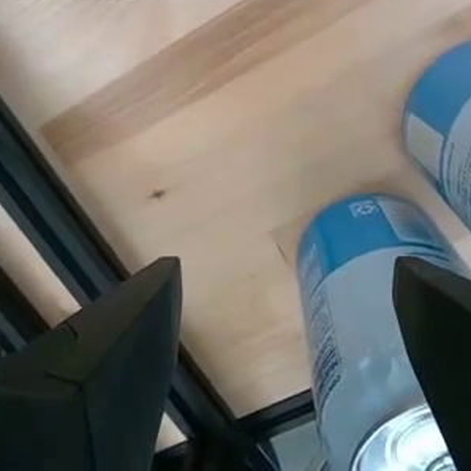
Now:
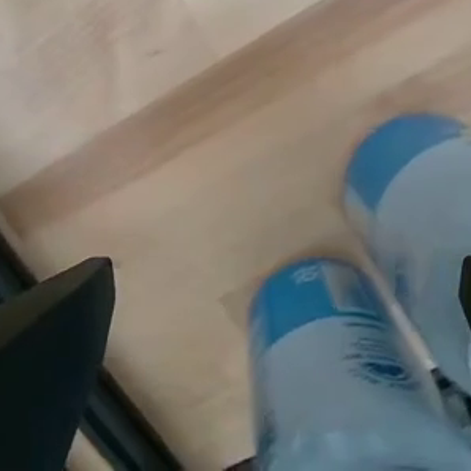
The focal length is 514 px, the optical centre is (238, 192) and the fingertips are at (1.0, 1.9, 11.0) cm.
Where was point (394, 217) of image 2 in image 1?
out of view
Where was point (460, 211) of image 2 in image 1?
out of view
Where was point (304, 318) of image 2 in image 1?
[363, 248]
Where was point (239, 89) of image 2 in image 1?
[298, 9]
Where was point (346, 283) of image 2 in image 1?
[405, 216]
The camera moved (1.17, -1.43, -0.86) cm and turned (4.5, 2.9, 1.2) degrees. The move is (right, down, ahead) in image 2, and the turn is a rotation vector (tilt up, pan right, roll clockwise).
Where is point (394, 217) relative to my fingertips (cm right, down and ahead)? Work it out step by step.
In image 1: out of view, so can't triangulate
Estimated depth ≈ 16.5 cm
Right of the camera = (x - centre x) × depth / focal length = (394 - 238) × 16.5 / 514 = 5.0 cm
Down from the camera = (y - centre y) × depth / focal length = (217 - 192) × 16.5 / 514 = 0.8 cm
Offset = (right, down, depth) - fingertips = (5.0, 0.8, 16.5) - (1.0, 1.9, 11.0) = (4.0, -1.1, 5.5) cm
Between the fingers? no
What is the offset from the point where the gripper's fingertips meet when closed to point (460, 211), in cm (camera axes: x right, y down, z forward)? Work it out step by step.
In image 1: out of view, so can't triangulate
Estimated depth ≈ 13.6 cm
Right of the camera = (x - centre x) × depth / focal length = (460 - 238) × 13.6 / 514 = 5.9 cm
Down from the camera = (y - centre y) × depth / focal length = (211 - 192) × 13.6 / 514 = 0.5 cm
Offset = (right, down, depth) - fingertips = (5.9, 0.5, 13.6) - (1.0, 1.9, 11.0) = (4.9, -1.4, 2.6) cm
Between the fingers? no
